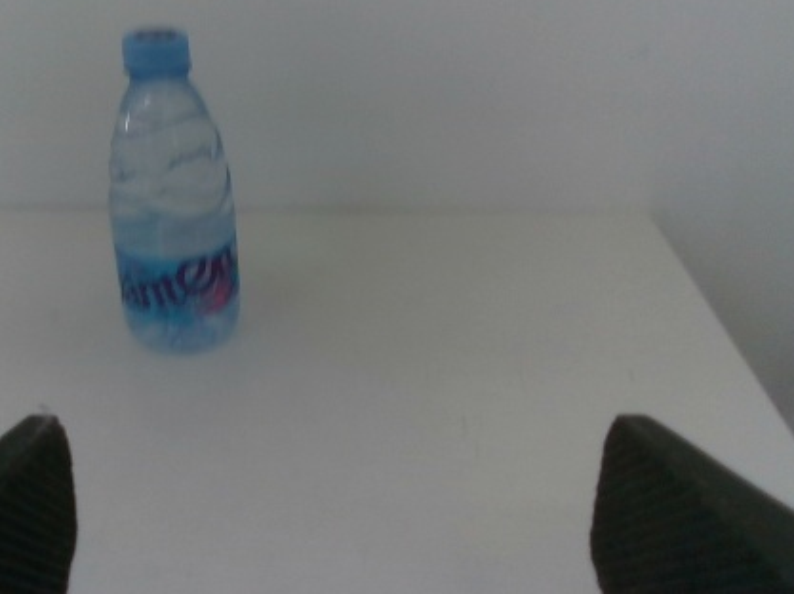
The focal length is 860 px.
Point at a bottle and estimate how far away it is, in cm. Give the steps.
Location: (168, 200)
Edges: (155, 29), (184, 352)
Size in pixels = √((184 − 155)² + (352 − 29)²) = 324 px
True size ≈ 17.0 cm
Depth = focal length × true size ÷ size in pixels = 860 × 17.0 ÷ 324 = 45.1 cm
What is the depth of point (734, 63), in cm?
56.7
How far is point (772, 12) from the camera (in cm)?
54.9
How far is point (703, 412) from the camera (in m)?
0.427
